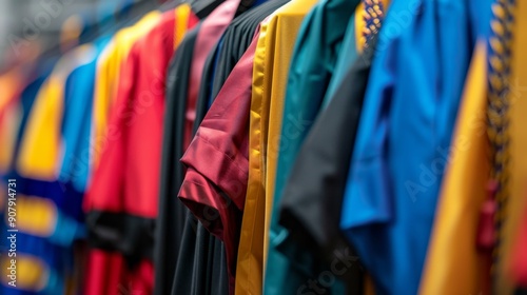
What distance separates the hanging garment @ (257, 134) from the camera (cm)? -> Approximately 248.0 centimeters.
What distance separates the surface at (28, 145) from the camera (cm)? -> Approximately 328.6 centimeters.
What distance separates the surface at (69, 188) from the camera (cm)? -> Approximately 314.9 centimeters.
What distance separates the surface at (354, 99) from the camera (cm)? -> Approximately 221.4 centimeters.
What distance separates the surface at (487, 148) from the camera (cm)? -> Approximately 211.4 centimeters.
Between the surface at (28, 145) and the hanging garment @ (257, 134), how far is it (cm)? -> I get 113.0 centimeters.
